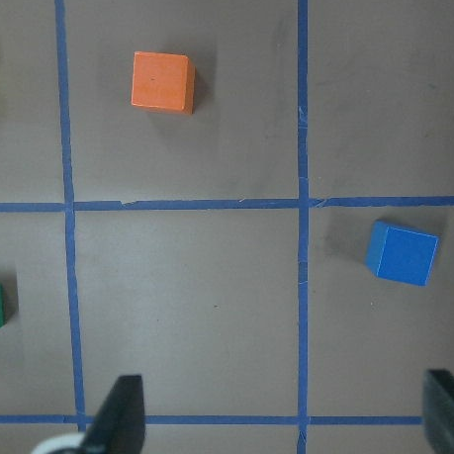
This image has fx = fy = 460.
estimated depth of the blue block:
43 cm
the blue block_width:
6 cm
